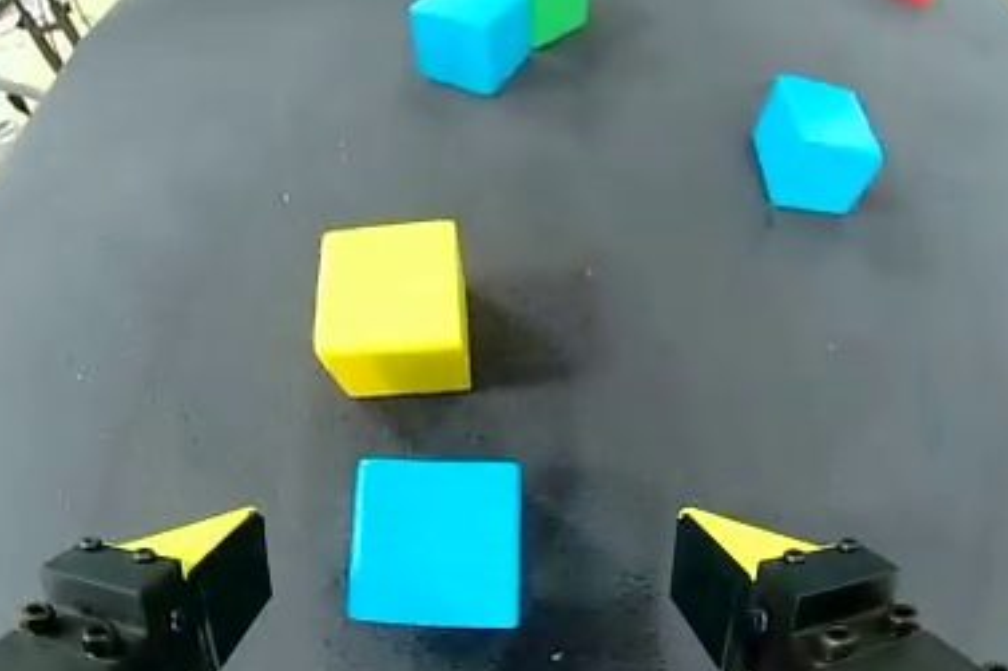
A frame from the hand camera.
To slide the light blue cube @ (822, 153) toward the centre of the photo, which side of it should you push on, left or right? Answer: right
Reading this photo right to left, which comes first, the yellow cube @ (394, 287) or the light blue cube @ (822, 153)? Answer: the light blue cube
